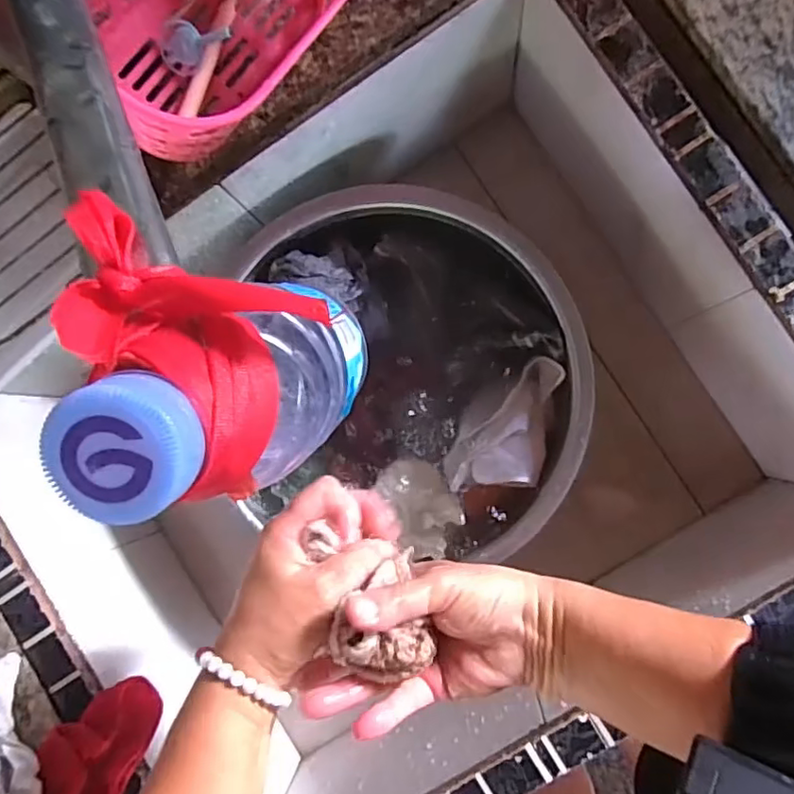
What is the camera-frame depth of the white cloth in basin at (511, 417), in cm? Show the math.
Opposite edges: (533, 358), (501, 487)
Physical size parallel to the image plane ≈ 11.7 cm
Size in pixels = sqrt((533 - 501)^2 + (487 - 358)^2) = 133 px
Focal length ≈ 600 px
Distance from the camera = focal length * physical size / size in pixels = 600 * 11.7 / 133 = 52.8 cm
